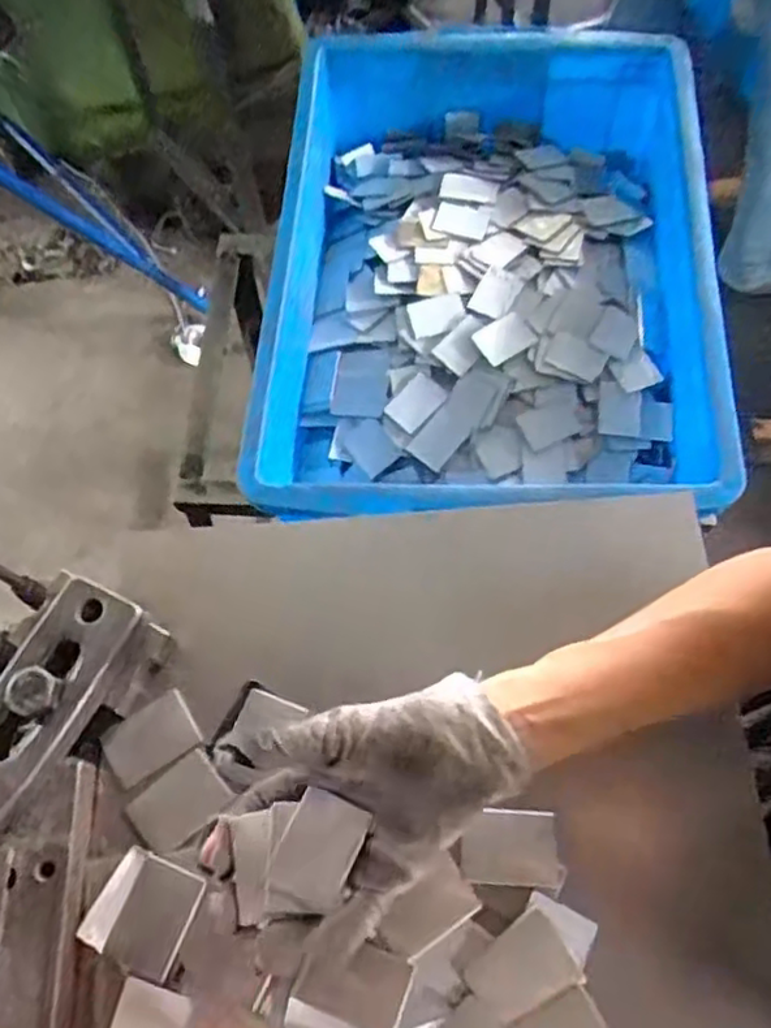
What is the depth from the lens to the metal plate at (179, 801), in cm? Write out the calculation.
Opposite edges: (138, 836), (217, 773)
Physical size across the line of sight ≈ 5.4 cm
Size in the image = √((217 - 138)² + (836 - 773)²) = 101 px
Focal length ≈ 810 px
Depth = focal length × physical size / size in the image = 810 × 5.4 / 101 = 43.3 cm
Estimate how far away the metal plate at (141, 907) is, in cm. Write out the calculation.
Opposite edges: (173, 862), (123, 971)
Physical size across the line of sight ≈ 6.0 cm
Size in the image = √((173 - 123)² + (971 - 862)²) = 120 px
Depth = focal length × physical size / size in the image = 810 × 6.0 / 120 = 40.5 cm
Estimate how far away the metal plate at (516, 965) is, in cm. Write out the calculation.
Opposite edges: (472, 995), (560, 928)
Physical size across the line of sight ≈ 5.2 cm
Size in the image = √((560 - 472)² + (995 - 928)²) = 111 px
Depth = focal length × physical size / size in the image = 810 × 5.2 / 111 = 37.9 cm
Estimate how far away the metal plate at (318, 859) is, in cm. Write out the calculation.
Opposite edges: (324, 790), (274, 915)
Physical size across the line of sight ≈ 6.3 cm
Size in the image = √((324 - 274)² + (915 - 790)²) = 135 px
Depth = focal length × physical size / size in the image = 810 × 6.3 / 135 = 37.8 cm
